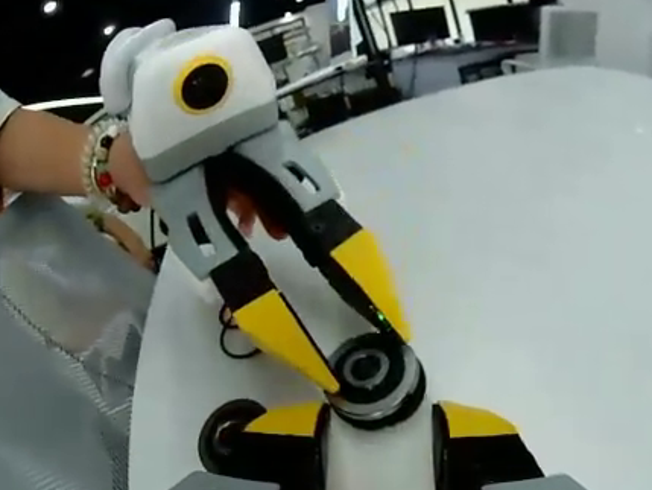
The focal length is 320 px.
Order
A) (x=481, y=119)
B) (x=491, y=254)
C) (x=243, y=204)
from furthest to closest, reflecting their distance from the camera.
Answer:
(x=481, y=119) → (x=243, y=204) → (x=491, y=254)

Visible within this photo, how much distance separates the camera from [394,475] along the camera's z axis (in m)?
0.099

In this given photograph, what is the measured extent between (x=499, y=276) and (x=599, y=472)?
0.394 feet

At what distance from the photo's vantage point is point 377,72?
2.337ft

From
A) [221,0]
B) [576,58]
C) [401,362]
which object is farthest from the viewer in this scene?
[221,0]

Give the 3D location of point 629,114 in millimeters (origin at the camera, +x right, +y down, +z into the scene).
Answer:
(429, -198, 278)

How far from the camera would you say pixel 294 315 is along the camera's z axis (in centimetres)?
12.5

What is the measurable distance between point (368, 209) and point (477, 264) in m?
0.122

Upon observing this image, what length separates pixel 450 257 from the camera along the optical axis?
7.43 inches

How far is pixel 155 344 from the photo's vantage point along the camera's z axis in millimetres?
224

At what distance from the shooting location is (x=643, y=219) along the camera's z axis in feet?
0.458

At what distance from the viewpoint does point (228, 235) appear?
14.0 cm

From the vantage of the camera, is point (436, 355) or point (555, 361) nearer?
point (555, 361)

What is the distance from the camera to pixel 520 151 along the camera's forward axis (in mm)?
275

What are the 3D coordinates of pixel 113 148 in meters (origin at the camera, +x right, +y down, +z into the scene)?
(-0.152, -0.065, 0.181)

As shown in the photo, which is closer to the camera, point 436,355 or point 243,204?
point 436,355

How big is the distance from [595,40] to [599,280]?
1820mm

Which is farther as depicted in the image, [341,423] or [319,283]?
[319,283]

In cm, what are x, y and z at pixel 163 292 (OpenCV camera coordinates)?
(-16.4, 4.6, 29.0)

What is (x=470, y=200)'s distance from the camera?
9.17 inches

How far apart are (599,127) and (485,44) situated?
7.200ft

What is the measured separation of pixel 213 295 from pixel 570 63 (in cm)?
183.6

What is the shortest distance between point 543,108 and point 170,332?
54.2 centimetres
